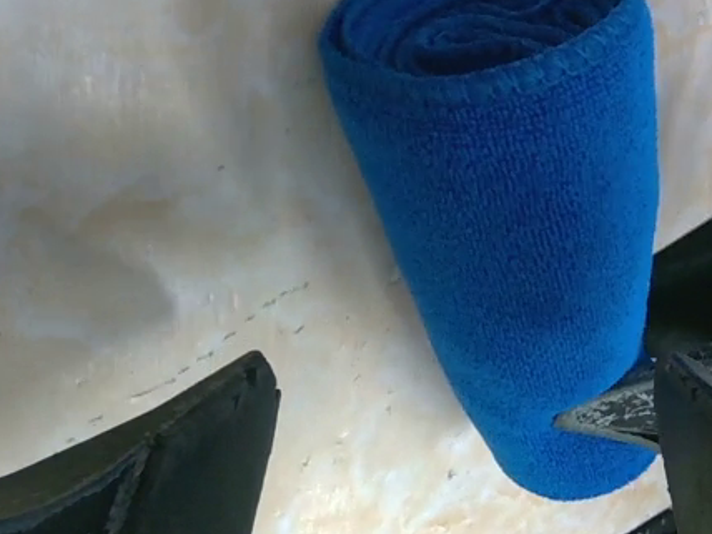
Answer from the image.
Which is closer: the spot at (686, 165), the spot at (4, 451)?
the spot at (4, 451)
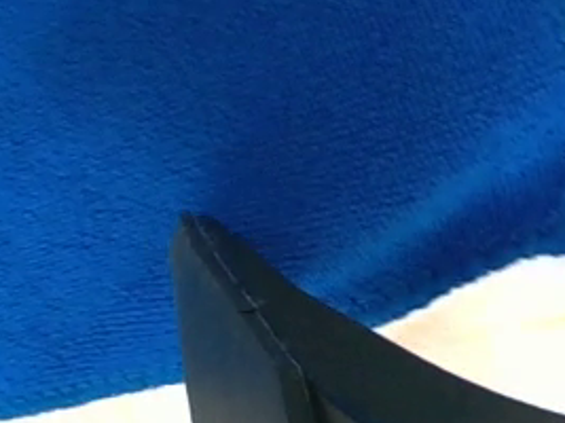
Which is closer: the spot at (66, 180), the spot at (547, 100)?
the spot at (547, 100)
